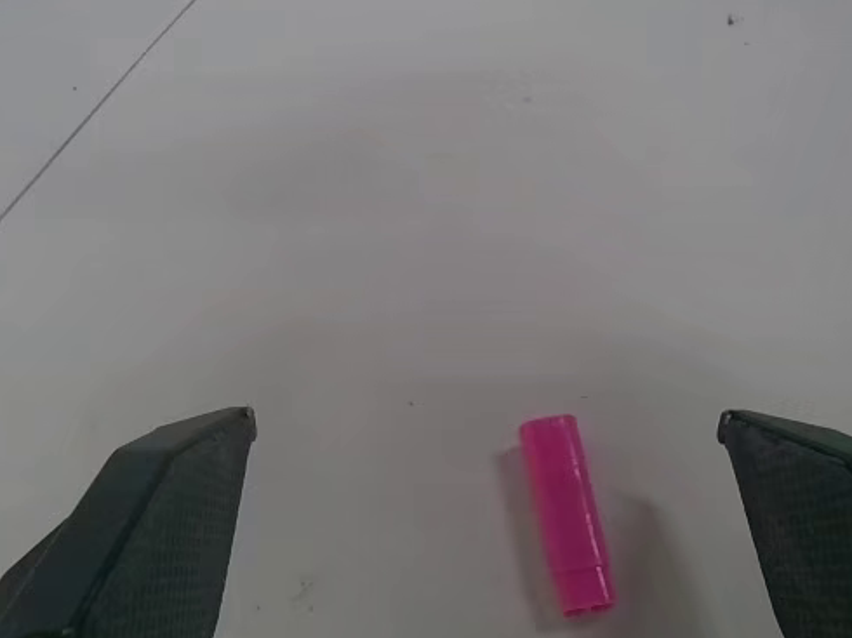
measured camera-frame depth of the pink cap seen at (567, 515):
11.0 centimeters
